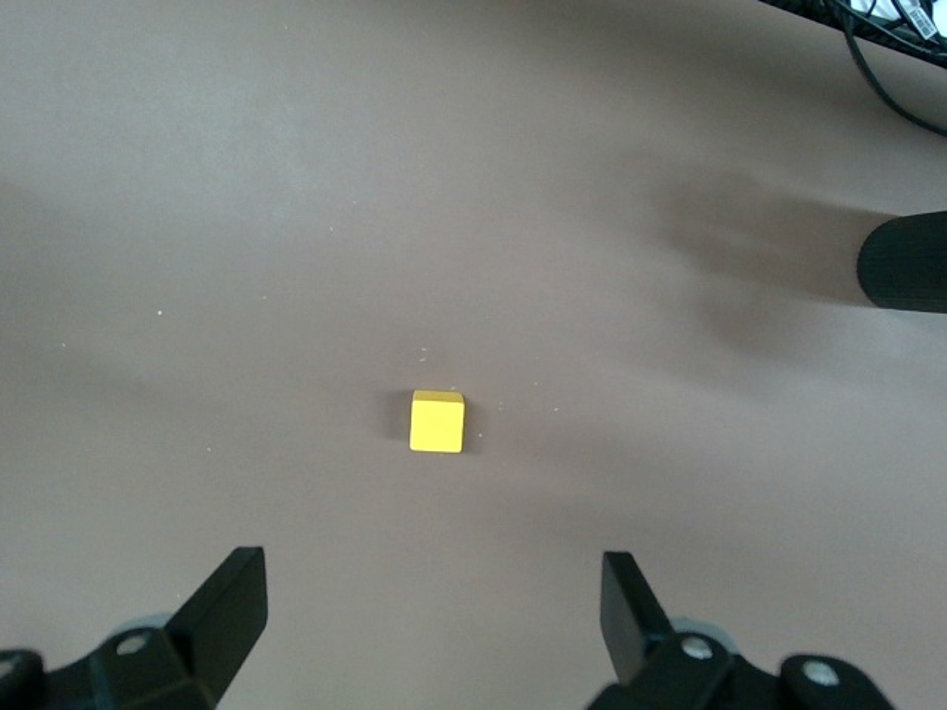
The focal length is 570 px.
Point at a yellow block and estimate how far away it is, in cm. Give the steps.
Pixel: (435, 410)
Opposite edges: (435, 451), (438, 392)
Size in the image = sqrt((438 - 435)**2 + (451 - 392)**2) = 59 px
Physical size ~ 5.6 cm
Distance from the camera = focal length * physical size / size in the image = 570 * 5.6 / 59 = 54.1 cm
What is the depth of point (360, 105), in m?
0.548
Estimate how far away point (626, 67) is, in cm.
55.2
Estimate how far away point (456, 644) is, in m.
0.635
